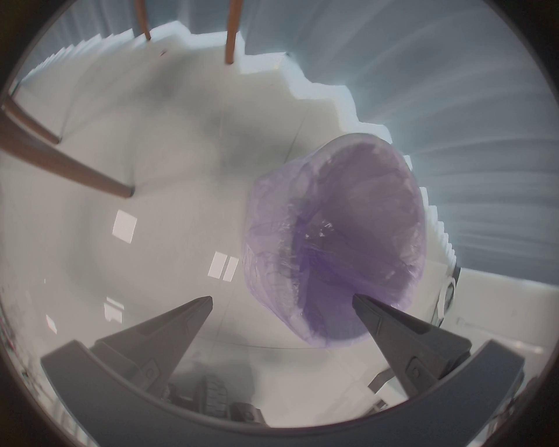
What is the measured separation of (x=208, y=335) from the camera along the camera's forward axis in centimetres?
31.6

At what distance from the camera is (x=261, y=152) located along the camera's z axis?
1.082 ft

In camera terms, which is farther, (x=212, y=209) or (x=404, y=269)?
(x=212, y=209)

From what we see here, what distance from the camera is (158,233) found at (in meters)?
0.280

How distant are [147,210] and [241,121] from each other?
0.972 ft

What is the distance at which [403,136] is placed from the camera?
410 mm

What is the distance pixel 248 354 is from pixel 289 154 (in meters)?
0.569

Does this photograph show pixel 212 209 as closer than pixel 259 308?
Yes

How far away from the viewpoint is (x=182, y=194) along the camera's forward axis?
0.282m

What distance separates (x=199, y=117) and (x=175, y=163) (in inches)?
4.80

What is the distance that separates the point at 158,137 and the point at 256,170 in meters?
0.242

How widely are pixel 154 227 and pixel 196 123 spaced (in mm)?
251

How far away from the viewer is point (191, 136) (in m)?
0.274

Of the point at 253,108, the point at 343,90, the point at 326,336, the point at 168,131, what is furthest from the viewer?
the point at 343,90

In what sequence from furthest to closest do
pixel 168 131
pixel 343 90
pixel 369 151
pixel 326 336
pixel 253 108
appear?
1. pixel 343 90
2. pixel 253 108
3. pixel 168 131
4. pixel 369 151
5. pixel 326 336

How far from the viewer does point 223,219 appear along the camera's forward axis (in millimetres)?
317

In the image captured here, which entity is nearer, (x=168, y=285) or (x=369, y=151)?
(x=369, y=151)

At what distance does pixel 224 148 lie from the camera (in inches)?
11.87

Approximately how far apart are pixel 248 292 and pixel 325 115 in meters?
0.550

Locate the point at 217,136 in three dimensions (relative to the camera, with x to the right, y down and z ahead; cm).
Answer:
(-13.8, -19.4, 29.4)

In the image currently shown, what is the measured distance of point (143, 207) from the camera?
26.5 centimetres

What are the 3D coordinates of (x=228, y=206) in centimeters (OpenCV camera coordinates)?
(-10.9, -3.8, 31.6)

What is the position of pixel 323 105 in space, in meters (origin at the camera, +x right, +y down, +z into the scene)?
(0.139, -0.373, 0.390)
